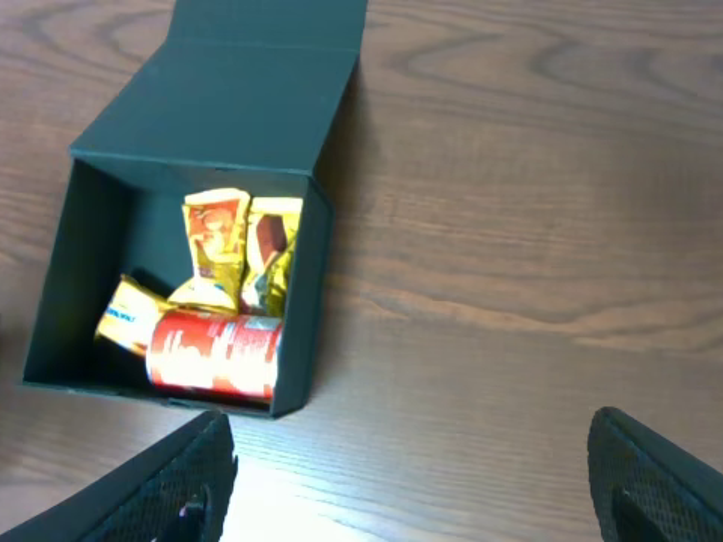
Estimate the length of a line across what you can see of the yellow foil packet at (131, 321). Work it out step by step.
Actual span ≈ 5.0 cm
Edges: (120, 345), (146, 291)
Span in the image = √((146 − 120)² + (345 − 291)²) = 60 px
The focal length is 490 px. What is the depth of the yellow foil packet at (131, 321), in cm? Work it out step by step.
Depth = focal length × actual span ÷ span in the image = 490 × 5.0 ÷ 60 = 40.8 cm
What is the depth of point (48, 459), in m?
0.422
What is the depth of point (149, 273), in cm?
44.5
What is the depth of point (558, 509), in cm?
38.9
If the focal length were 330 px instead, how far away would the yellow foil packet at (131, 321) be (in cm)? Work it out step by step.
Depth = focal length × actual span ÷ span in the image = 330 × 5.0 ÷ 60 = 27.5 cm
